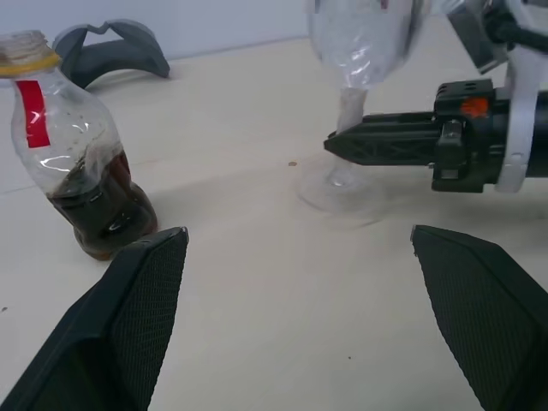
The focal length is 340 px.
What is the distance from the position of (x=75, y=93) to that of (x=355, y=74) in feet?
0.553

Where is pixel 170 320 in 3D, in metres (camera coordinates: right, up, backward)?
(-0.026, -0.029, -0.085)

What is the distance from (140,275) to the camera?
0.069 m

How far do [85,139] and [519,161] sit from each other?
0.254m

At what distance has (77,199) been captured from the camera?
0.208m

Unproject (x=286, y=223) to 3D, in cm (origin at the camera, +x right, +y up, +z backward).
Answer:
(0.9, -1.5, -27.9)

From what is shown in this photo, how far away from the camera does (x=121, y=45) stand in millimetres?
550

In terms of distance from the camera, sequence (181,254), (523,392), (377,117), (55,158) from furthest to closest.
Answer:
(377,117) → (55,158) → (181,254) → (523,392)

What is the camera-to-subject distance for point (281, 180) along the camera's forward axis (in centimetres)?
32.4

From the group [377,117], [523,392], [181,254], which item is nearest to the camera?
[523,392]

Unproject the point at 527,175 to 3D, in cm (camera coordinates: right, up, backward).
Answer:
(15.1, 1.7, -20.2)

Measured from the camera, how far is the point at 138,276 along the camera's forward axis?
6.8 cm

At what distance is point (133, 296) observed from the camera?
0.065m

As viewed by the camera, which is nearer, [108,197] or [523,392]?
[523,392]

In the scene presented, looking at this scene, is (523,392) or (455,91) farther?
(455,91)

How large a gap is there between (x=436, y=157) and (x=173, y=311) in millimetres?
183

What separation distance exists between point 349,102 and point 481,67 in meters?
0.083

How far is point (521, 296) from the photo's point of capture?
6.3 centimetres

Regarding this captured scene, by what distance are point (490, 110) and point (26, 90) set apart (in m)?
0.258

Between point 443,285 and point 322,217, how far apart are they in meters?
0.195

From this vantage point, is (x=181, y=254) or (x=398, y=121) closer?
(x=181, y=254)

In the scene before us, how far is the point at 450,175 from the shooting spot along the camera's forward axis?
0.699 feet

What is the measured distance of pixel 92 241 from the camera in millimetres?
237
